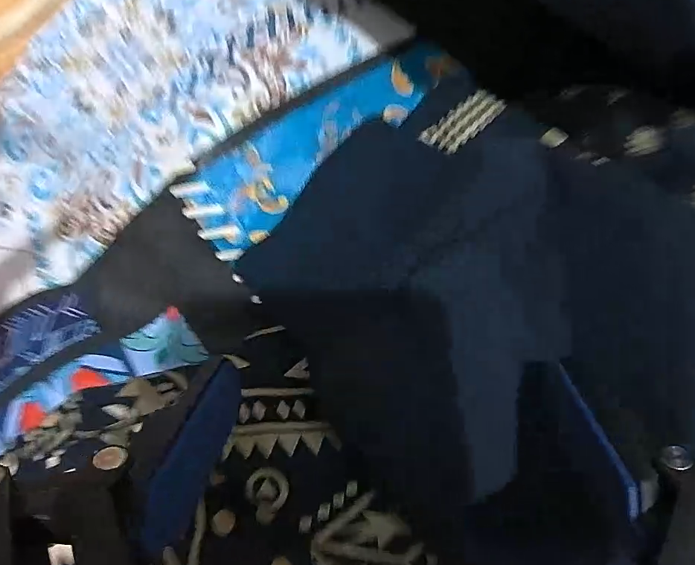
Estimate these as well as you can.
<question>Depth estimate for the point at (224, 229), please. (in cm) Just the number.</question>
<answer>15.2</answer>
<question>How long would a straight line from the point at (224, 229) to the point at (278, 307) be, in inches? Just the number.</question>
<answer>1.4</answer>
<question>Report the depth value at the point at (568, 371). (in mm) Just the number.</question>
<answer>92</answer>
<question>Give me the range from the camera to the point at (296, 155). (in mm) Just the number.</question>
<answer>157</answer>
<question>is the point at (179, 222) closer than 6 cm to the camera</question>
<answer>No</answer>
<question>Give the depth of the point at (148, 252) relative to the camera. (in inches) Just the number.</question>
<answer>6.0</answer>
